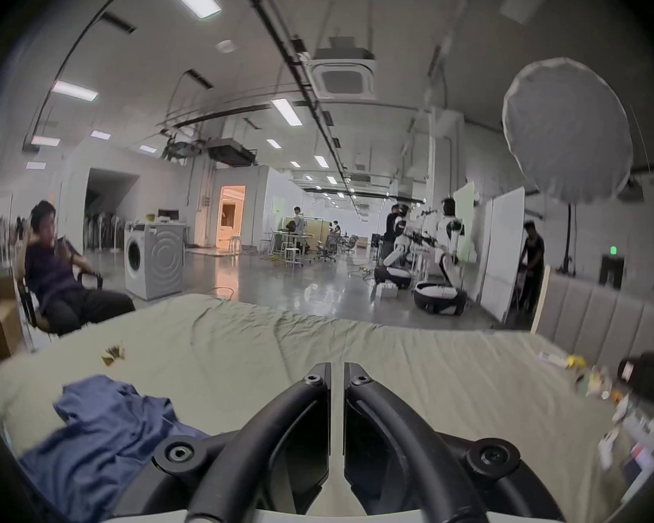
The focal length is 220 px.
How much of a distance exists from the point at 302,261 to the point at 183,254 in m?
3.461

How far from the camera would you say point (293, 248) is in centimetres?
539.3

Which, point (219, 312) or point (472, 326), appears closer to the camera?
point (219, 312)

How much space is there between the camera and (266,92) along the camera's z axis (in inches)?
156.85

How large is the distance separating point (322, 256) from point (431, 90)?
17.873 feet

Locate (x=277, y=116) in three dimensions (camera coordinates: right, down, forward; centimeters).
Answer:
(-156.2, -442.5, 567.5)

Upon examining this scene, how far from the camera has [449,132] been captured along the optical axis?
5.081 m

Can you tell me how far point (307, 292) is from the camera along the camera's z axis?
3.324 meters

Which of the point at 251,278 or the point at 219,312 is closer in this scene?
the point at 219,312

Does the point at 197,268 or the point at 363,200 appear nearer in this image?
the point at 197,268

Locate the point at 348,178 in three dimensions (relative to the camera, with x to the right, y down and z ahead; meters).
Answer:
(0.772, -3.032, 7.569)

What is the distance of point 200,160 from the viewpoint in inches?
246.60

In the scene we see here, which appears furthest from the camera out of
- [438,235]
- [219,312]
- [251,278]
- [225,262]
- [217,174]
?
[217,174]

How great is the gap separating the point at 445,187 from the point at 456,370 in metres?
6.042

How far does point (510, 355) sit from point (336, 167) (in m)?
7.864

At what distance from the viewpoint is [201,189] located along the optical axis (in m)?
6.404

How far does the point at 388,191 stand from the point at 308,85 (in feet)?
16.100

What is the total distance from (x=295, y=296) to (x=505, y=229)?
314.8cm

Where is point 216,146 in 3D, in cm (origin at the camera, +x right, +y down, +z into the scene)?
(-340.5, -351.4, 561.1)

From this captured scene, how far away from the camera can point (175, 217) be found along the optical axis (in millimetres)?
6056

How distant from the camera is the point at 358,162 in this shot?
7.661m

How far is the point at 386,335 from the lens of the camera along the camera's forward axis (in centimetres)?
82.7

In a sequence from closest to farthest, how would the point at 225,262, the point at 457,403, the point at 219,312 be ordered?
the point at 457,403 → the point at 219,312 → the point at 225,262
